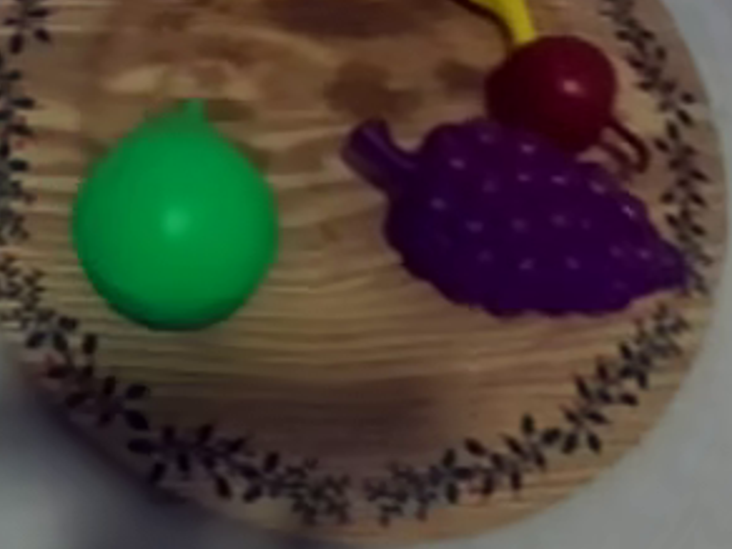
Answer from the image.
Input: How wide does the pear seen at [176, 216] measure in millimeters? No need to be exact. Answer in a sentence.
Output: It measures about 60 millimetres.
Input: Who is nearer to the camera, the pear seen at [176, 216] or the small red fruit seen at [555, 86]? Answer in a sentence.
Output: The pear is nearer the lens.
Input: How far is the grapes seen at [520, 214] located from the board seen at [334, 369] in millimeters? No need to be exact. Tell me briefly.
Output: About 83 millimetres.
